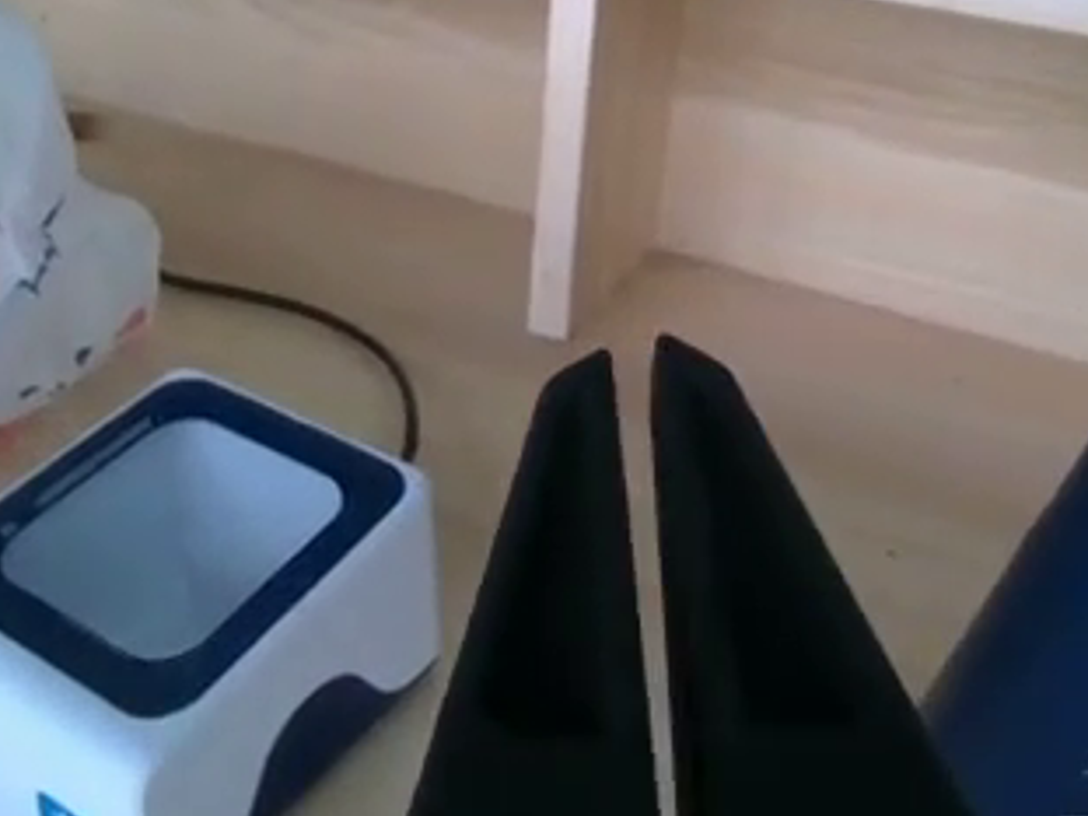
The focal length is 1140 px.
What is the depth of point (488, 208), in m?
0.554
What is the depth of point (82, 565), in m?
0.260
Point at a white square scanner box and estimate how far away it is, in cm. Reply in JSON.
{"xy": [162, 625], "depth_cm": 25.1}
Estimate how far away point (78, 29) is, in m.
0.637
